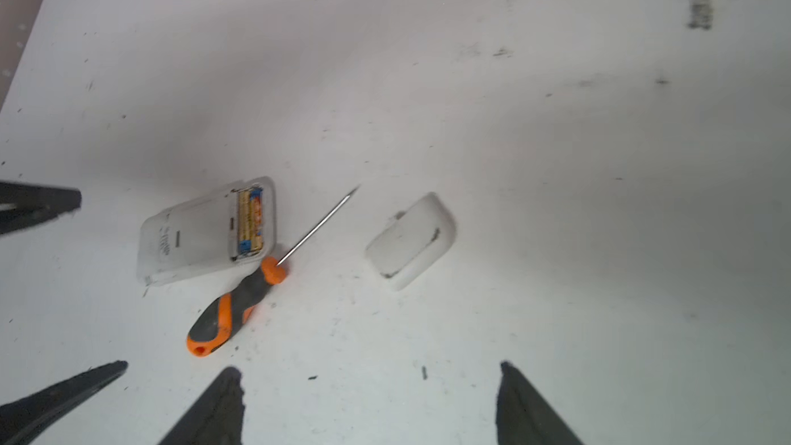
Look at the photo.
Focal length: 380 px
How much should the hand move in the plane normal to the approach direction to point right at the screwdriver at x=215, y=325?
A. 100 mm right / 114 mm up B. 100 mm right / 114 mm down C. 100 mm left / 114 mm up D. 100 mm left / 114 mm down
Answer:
D. 100 mm left / 114 mm down
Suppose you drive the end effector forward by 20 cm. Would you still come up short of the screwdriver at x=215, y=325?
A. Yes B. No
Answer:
B. No
